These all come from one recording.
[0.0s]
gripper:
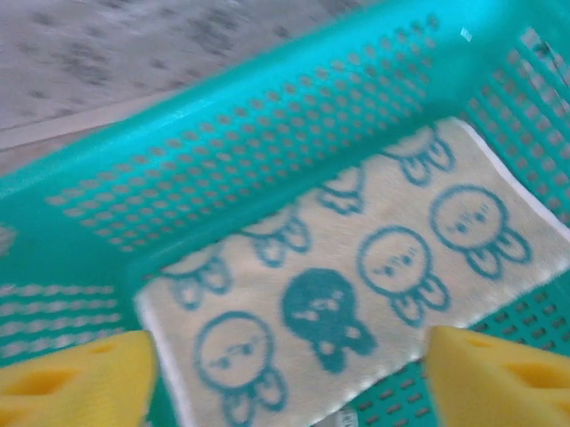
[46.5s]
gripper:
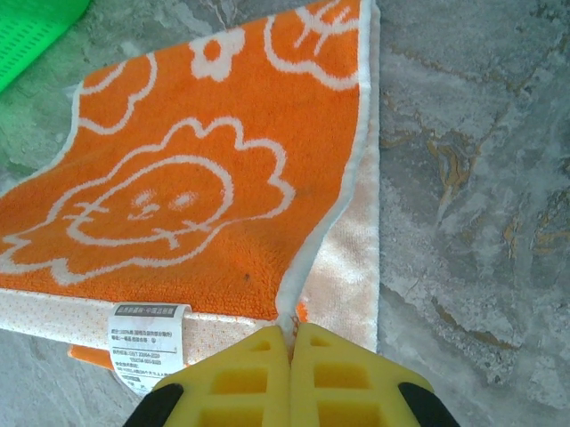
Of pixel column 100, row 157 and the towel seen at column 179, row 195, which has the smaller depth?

towel seen at column 179, row 195

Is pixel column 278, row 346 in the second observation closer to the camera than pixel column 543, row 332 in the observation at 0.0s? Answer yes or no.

yes

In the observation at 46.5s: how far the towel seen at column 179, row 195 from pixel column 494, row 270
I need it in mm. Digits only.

180

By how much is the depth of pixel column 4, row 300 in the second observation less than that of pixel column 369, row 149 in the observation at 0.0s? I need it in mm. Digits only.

113

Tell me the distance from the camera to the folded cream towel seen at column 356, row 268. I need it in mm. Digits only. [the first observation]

231

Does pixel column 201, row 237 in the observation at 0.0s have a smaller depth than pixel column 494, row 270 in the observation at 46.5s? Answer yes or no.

no

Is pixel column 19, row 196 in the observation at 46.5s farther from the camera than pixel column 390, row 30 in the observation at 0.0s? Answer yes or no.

yes

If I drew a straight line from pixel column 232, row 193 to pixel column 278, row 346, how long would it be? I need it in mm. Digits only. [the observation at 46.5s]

136

